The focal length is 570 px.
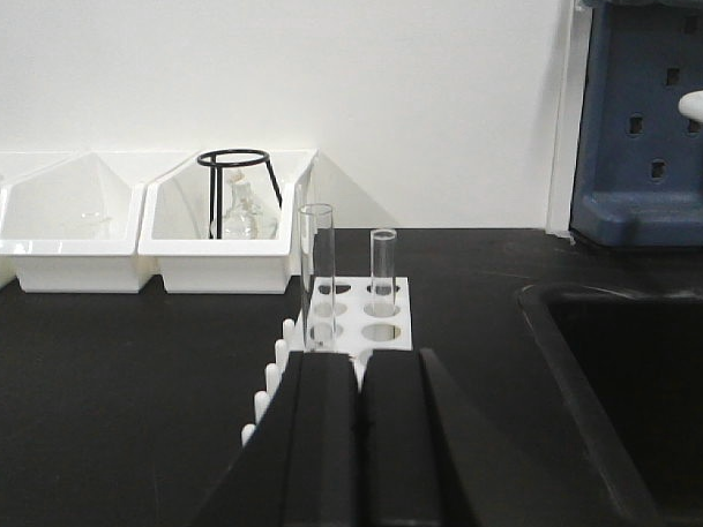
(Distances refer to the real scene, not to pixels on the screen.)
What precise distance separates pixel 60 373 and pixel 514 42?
60.8 cm

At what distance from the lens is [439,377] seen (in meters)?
0.10

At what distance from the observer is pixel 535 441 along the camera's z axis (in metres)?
0.39

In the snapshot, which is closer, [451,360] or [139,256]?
[451,360]

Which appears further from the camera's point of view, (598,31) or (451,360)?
(598,31)

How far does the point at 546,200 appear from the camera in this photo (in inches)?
30.14

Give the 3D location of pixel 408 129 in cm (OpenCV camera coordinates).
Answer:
(7.4, -17.6, 74.4)

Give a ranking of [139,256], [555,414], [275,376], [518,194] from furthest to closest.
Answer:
1. [518,194]
2. [139,256]
3. [555,414]
4. [275,376]

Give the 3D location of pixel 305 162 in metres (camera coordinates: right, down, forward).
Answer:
(-0.056, -0.124, 0.693)

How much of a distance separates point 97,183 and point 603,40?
66.1 cm

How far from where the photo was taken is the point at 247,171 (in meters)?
0.65

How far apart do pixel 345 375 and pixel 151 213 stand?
532 millimetres

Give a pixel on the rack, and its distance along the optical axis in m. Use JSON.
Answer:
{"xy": [389, 318], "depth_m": 0.350}

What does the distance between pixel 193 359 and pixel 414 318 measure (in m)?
0.21

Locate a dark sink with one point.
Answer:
[612,374]

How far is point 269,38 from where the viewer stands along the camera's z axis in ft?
2.33

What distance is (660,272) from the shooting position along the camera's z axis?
0.63m

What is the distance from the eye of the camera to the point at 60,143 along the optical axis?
30.78 inches

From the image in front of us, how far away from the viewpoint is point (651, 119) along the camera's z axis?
68.9 cm
